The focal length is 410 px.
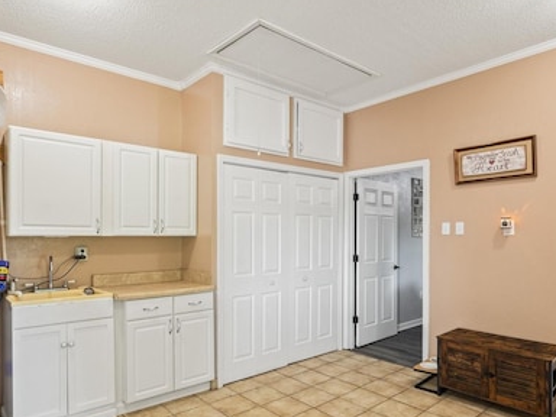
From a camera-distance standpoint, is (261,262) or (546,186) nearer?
(546,186)

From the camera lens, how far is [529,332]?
3312 millimetres

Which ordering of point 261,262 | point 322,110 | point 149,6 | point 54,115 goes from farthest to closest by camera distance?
point 322,110 → point 261,262 → point 54,115 → point 149,6

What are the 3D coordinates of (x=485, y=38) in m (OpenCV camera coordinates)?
(1.60, -1.29, 3.32)

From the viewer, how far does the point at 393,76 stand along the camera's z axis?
13.3 ft

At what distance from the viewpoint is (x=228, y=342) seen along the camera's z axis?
11.9 ft

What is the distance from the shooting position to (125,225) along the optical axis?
3.36 metres

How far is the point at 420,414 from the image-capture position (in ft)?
9.88

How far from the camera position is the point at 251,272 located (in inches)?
153

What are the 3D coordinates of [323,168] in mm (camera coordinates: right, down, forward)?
(510, -431, 4687)

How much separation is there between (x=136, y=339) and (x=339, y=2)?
2.82 metres

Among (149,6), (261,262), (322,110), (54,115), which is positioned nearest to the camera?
(149,6)

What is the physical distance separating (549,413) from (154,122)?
4.00 metres

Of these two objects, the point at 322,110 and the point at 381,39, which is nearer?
the point at 381,39

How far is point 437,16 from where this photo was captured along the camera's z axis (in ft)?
9.91

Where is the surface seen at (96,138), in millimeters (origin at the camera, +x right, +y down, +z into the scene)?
(-1561, -587, 3522)

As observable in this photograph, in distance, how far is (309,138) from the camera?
453 cm

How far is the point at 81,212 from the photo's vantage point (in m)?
3.12

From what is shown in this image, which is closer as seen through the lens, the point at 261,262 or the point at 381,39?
the point at 381,39

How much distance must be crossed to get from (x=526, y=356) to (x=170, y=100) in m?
3.77

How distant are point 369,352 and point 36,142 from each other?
3.91 metres

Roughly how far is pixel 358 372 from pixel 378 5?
3174 millimetres

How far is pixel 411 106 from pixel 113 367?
368cm
